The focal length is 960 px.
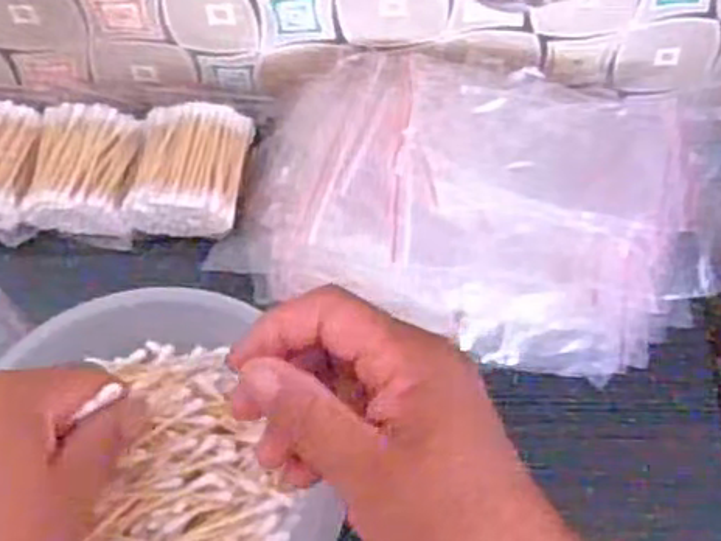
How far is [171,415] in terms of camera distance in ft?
1.433

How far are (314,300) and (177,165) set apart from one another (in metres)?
0.212

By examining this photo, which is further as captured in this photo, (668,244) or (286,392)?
(668,244)

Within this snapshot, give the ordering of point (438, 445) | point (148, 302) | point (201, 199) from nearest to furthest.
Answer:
point (438, 445) < point (148, 302) < point (201, 199)

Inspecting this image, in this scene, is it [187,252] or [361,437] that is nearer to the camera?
[361,437]

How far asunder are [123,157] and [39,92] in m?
0.073

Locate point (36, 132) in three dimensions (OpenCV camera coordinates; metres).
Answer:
(-0.182, -0.077, 0.546)

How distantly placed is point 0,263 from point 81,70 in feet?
0.389

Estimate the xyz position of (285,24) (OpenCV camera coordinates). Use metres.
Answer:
(-0.041, -0.134, 0.523)

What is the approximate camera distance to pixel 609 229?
501 mm

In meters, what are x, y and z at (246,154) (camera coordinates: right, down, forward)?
(-0.066, -0.067, 0.554)

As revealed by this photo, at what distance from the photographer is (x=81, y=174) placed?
0.533m

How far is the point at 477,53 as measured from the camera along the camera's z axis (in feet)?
1.781

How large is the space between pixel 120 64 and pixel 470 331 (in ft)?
0.825

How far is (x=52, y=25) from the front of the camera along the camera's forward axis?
1.721 feet

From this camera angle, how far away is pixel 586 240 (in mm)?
498

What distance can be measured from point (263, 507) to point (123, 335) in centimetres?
11.2

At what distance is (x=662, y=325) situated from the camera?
0.507 meters

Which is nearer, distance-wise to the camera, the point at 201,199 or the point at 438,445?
the point at 438,445

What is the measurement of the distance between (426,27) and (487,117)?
64 mm

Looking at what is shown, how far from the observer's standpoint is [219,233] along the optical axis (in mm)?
526

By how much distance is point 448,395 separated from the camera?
1.061 feet

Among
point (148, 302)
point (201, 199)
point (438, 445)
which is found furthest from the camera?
point (201, 199)
